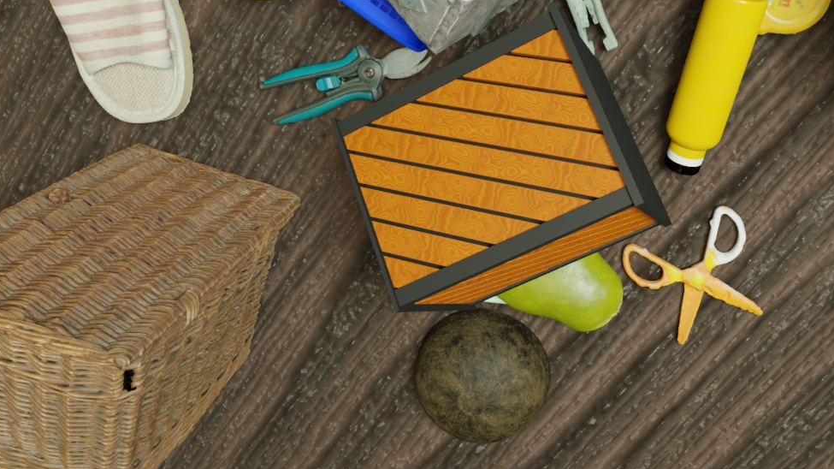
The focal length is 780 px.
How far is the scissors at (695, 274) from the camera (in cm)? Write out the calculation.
Opposite edges: (626, 274), (744, 224)
Physical size parallel to the image plane ≈ 10.6 cm
Size in the image = sqrt((744 - 626)^2 + (274 - 224)^2) = 128 px
Depth = focal length * physical size / size in the image = 780 * 10.6 / 128 = 64.6 cm
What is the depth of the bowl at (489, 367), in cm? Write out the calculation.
Opposite edges: (413, 375), (549, 375)
Physical size parallel to the image plane ≈ 11.7 cm
Size in the image = 549 - 413 = 136 px
Depth = focal length * physical size / size in the image = 780 * 11.7 / 136 = 67.1 cm
